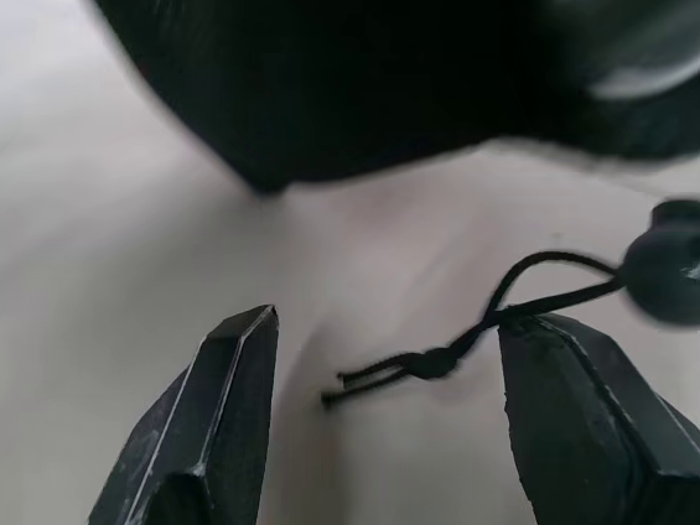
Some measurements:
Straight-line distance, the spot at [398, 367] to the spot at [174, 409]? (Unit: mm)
~60 millimeters
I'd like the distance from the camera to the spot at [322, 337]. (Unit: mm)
~119 millimeters
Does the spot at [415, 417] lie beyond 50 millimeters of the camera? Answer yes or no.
yes
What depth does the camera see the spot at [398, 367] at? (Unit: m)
~0.113 meters
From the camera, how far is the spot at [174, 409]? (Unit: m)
~0.064 meters
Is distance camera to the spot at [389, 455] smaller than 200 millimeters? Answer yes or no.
yes
